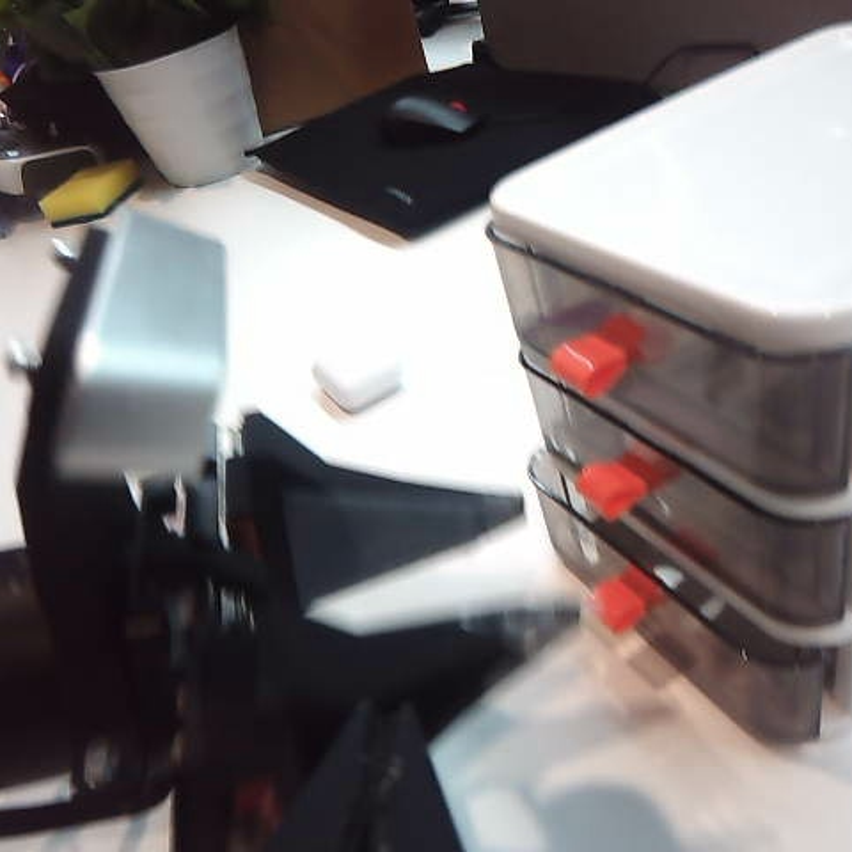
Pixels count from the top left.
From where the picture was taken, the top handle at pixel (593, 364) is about 8.4 in away.
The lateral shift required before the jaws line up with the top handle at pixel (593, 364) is 1.6 in right.
